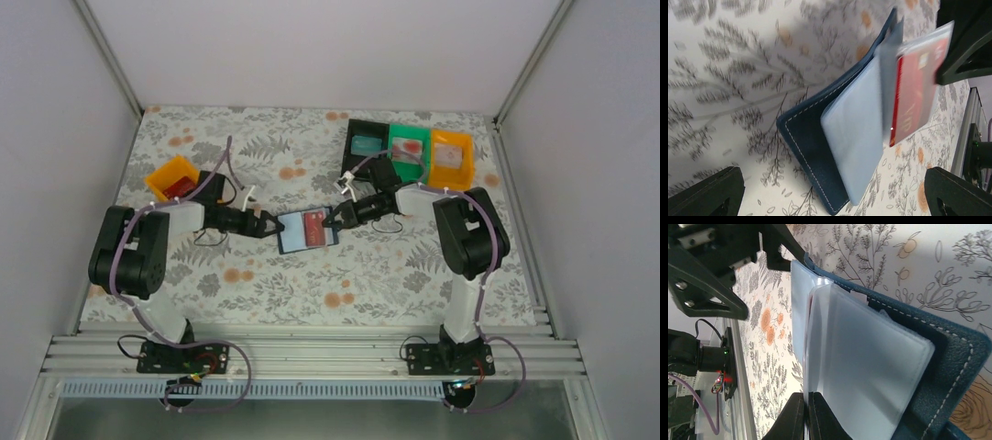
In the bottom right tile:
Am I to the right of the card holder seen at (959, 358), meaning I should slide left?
nope
